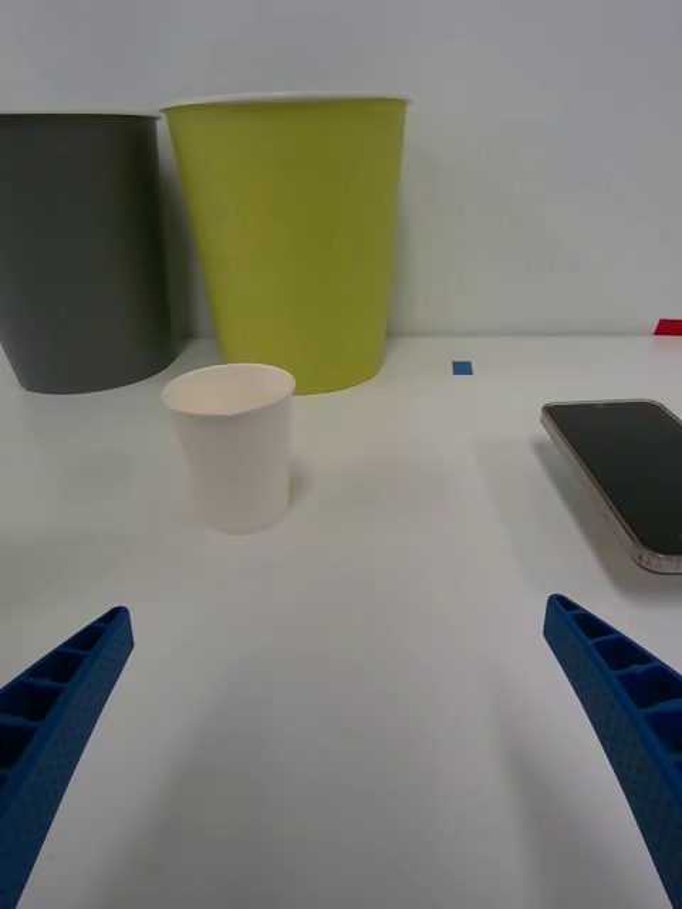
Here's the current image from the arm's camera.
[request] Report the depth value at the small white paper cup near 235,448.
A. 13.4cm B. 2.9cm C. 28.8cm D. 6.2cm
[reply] C
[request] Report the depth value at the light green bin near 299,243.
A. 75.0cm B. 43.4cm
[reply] B
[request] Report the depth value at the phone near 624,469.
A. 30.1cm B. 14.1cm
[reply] A
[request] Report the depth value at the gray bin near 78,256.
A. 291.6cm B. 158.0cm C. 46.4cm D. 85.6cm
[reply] C
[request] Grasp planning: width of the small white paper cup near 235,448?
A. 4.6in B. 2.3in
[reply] B
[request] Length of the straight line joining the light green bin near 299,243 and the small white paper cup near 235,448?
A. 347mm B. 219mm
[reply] B
